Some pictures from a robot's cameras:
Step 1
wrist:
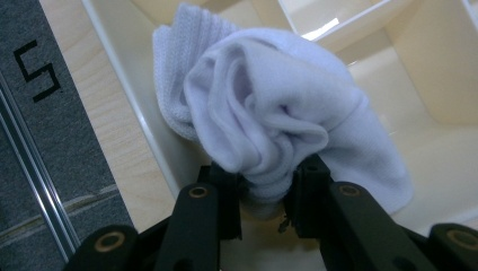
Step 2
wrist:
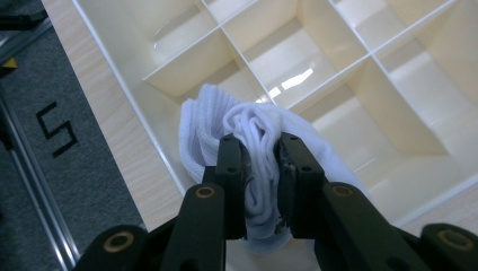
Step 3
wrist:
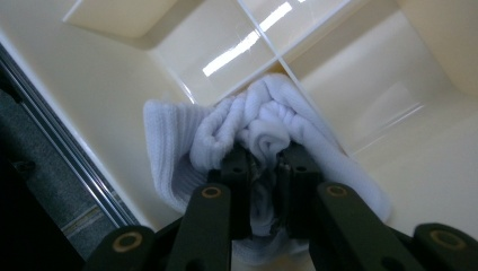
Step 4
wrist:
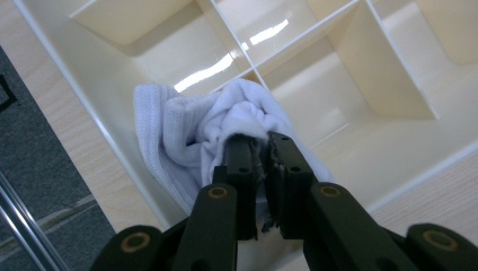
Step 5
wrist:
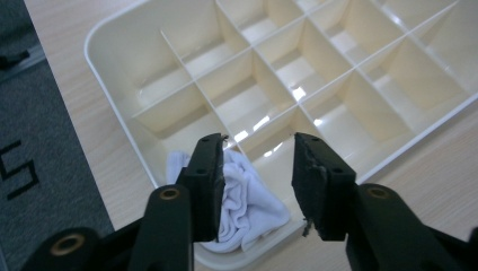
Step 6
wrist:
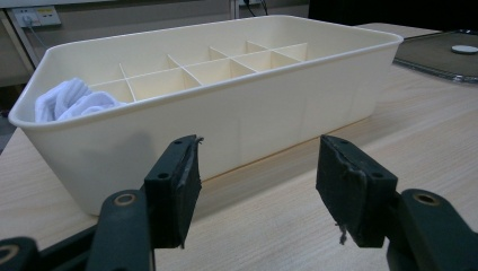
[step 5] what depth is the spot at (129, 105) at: The camera's distance to the spot at (129, 105) comes out to 8.2 inches.
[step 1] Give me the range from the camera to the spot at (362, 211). Looking through the camera, the spot at (362, 211) is about 2.4 inches away.
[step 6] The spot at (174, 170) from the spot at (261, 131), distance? In the real scene, the spot at (174, 170) and the spot at (261, 131) are separated by 4.6 inches, point to point.
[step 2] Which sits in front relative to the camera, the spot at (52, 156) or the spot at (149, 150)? Weighing the spot at (52, 156) against the spot at (149, 150) for camera distance, the nearer is the spot at (149, 150).
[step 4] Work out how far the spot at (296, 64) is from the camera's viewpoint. The spot at (296, 64) lies at roughly 6.1 inches from the camera.
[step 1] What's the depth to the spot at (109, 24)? In camera coordinates, the spot at (109, 24) has a depth of 3.2 inches.
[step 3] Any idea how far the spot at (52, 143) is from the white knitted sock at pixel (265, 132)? The direct distance between the spot at (52, 143) and the white knitted sock at pixel (265, 132) works out to 44.6 inches.
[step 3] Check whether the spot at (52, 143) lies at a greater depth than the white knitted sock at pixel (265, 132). yes
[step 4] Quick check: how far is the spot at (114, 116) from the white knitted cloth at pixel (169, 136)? The white knitted cloth at pixel (169, 136) lies at a distance from the spot at (114, 116) of about 1.1 inches.
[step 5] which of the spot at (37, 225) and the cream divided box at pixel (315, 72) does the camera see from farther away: When the spot at (37, 225) and the cream divided box at pixel (315, 72) are compared by camera distance, the farther is the spot at (37, 225).
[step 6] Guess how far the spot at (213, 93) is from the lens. The z-distance from the camera to the spot at (213, 93) is 5.7 inches.
